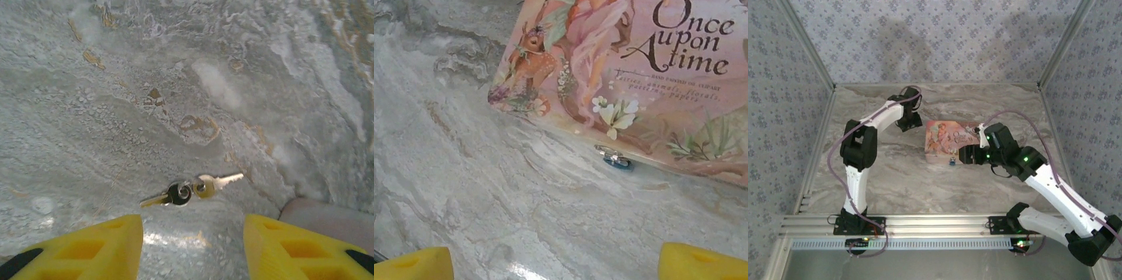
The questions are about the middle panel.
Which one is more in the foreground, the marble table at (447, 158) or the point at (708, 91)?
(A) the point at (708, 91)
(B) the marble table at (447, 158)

(A) the point at (708, 91)

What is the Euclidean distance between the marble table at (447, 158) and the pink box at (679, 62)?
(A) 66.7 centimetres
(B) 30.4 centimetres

(B) 30.4 centimetres

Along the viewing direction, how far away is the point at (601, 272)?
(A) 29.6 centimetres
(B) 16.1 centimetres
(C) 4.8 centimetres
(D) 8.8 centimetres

(A) 29.6 centimetres

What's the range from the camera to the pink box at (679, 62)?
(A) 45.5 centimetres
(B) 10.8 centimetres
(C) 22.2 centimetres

(C) 22.2 centimetres

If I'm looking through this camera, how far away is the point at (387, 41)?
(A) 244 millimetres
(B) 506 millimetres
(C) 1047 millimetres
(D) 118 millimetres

(B) 506 millimetres

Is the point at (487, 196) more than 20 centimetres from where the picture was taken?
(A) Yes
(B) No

(A) Yes

